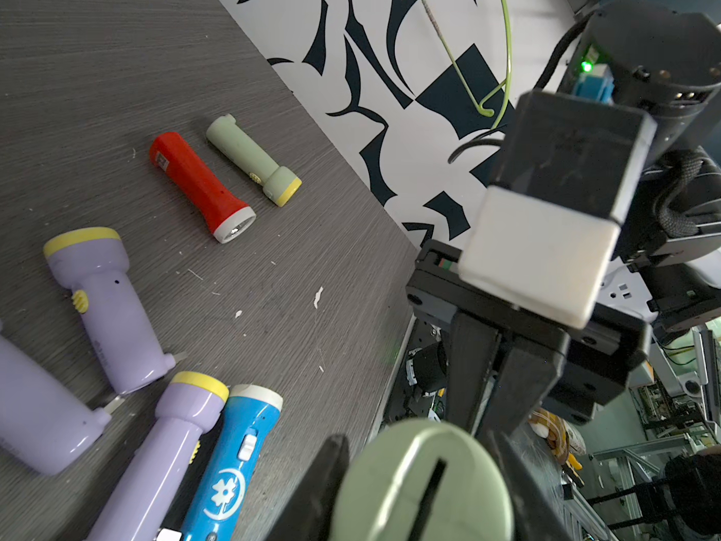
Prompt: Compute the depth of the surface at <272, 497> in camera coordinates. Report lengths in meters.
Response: 0.345 m

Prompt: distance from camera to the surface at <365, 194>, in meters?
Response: 0.689 m

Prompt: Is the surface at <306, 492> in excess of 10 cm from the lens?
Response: no

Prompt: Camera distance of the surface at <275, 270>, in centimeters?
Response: 46.1 cm

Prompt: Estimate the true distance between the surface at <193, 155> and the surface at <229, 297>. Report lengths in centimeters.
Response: 15.1 cm

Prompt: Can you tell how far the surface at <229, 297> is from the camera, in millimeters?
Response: 404 mm

